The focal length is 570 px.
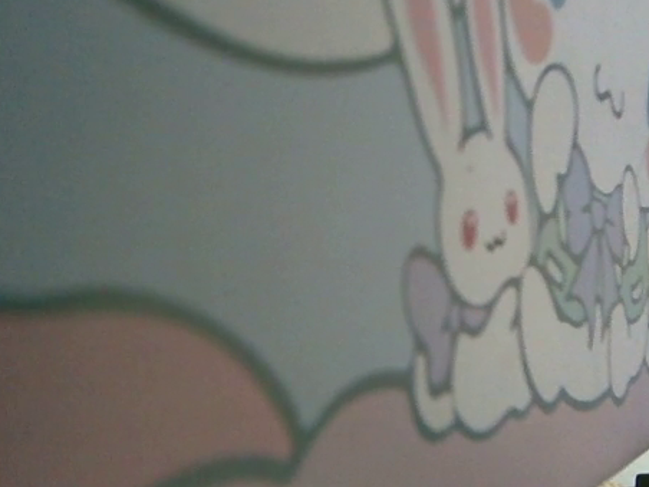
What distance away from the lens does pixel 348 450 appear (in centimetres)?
5.7

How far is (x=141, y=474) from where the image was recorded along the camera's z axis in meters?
0.044

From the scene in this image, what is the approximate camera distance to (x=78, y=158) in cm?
4.1

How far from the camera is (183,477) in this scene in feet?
0.152

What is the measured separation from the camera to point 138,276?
44 millimetres

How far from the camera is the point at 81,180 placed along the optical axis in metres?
0.041

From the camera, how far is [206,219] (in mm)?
47

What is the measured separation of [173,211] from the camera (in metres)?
0.045
